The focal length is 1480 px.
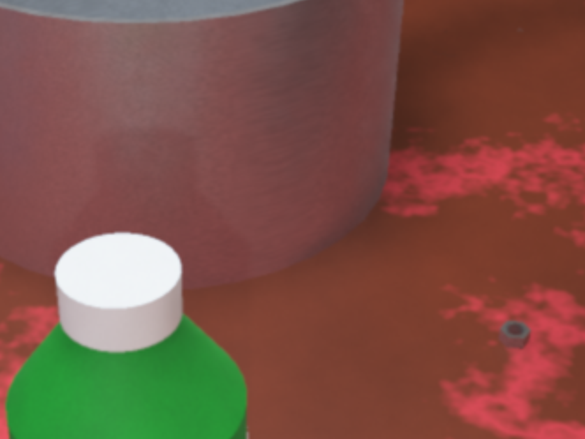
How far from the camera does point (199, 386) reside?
360mm

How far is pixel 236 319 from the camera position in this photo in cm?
55.0

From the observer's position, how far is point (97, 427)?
0.350 meters

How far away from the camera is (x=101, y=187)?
21.13 inches

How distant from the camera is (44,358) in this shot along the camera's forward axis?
362mm

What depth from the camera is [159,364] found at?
35.3 centimetres
